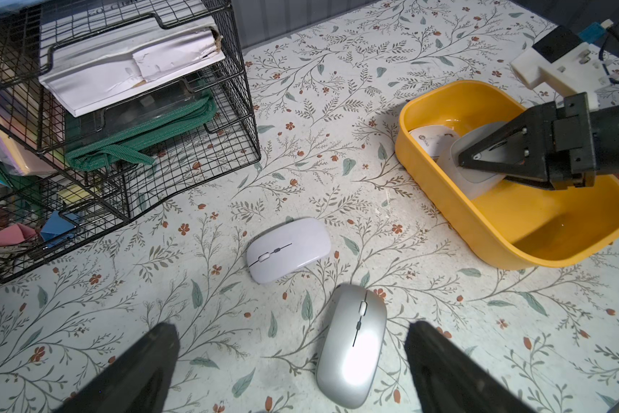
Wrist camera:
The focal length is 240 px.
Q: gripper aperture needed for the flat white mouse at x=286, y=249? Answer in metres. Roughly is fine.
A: 0.06 m
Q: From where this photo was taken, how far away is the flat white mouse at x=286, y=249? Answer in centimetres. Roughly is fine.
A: 30 cm
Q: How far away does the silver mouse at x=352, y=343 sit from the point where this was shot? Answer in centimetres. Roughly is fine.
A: 25 cm
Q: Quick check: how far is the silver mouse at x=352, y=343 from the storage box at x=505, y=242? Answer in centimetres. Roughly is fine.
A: 18 cm
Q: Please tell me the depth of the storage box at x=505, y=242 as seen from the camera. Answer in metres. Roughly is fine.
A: 0.25 m
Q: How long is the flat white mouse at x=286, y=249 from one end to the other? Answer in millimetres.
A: 111 mm
